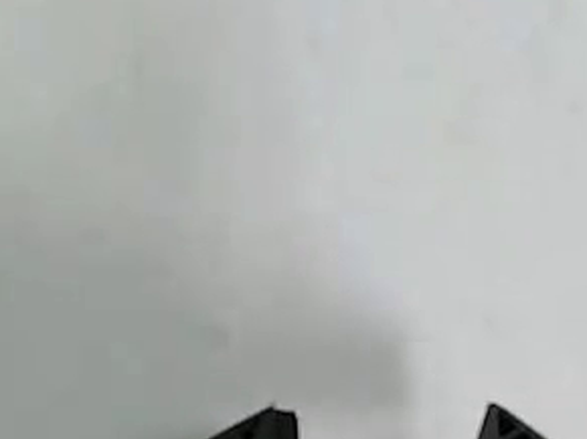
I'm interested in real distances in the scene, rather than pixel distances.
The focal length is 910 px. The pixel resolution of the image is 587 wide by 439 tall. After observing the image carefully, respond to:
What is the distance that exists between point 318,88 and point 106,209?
0.135 ft

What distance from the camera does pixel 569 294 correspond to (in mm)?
160

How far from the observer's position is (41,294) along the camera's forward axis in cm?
15.6

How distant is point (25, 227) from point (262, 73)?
0.155 ft

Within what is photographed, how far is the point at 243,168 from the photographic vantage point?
15.7 cm

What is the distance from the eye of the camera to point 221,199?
157 mm

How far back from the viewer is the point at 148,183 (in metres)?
0.156

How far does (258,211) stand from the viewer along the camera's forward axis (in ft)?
0.516

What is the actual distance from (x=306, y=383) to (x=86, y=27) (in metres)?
0.070

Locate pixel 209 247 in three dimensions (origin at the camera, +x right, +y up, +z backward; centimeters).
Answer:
(-1.4, -0.5, -15.7)

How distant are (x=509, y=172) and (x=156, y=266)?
0.206 feet

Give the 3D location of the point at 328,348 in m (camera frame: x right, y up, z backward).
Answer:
(0.006, -0.023, -0.159)

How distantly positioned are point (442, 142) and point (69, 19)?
6.5 cm

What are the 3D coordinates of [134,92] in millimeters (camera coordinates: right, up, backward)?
(-26, 21, -156)

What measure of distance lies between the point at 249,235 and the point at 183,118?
2.2cm

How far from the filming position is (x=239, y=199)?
157 mm

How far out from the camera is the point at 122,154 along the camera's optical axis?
0.156m

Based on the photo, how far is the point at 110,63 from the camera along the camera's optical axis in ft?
0.510
